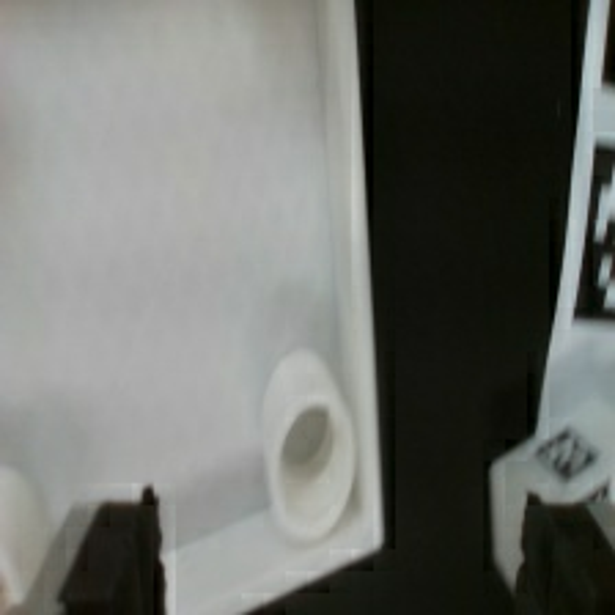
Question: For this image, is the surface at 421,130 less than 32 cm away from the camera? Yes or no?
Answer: Yes

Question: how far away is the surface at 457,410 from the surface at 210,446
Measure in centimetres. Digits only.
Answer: 11.5

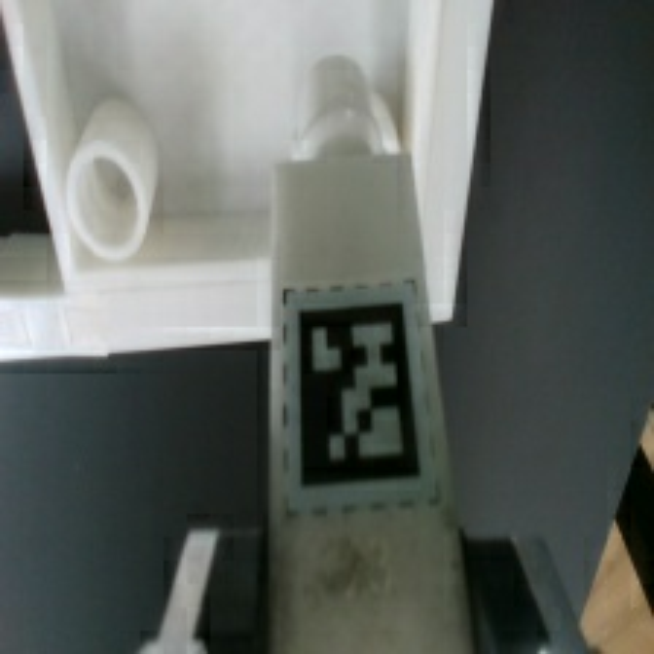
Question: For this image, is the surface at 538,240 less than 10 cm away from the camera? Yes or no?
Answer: No

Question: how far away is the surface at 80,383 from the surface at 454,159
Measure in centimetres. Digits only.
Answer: 22.0

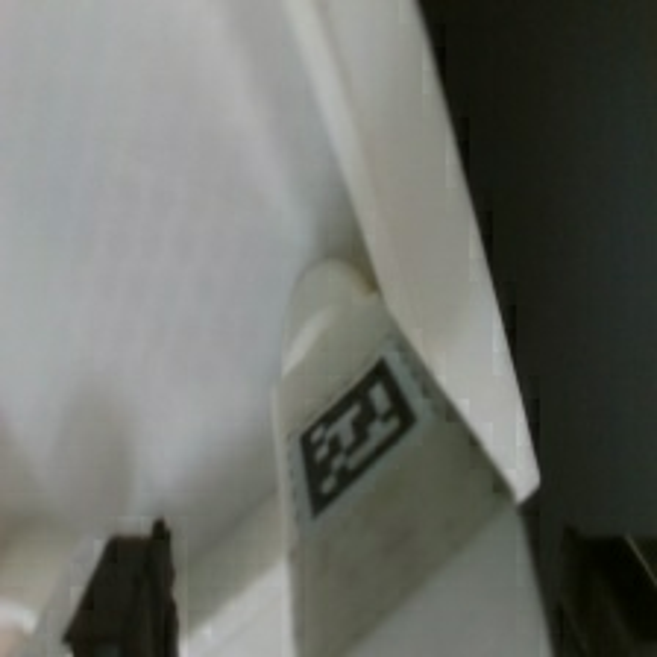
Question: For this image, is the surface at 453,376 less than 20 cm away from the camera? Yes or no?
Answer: Yes

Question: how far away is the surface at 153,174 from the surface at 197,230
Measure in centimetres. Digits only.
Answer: 1.6

